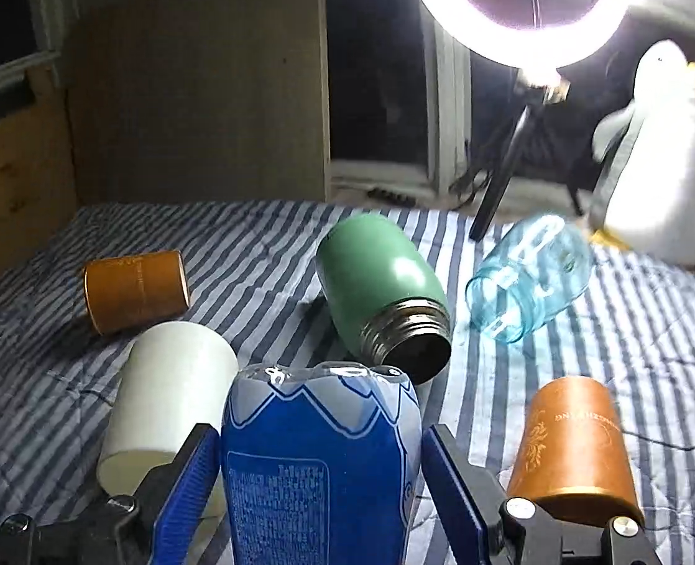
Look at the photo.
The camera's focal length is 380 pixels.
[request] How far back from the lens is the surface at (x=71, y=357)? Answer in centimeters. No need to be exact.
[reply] 28
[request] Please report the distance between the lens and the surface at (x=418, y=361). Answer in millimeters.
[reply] 224
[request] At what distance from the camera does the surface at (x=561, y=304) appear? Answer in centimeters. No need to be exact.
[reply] 26
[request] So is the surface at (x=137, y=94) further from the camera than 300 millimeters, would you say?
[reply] Yes.
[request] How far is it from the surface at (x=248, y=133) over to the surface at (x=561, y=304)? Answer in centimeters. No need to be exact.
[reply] 42
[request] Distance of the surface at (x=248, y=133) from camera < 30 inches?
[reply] Yes.
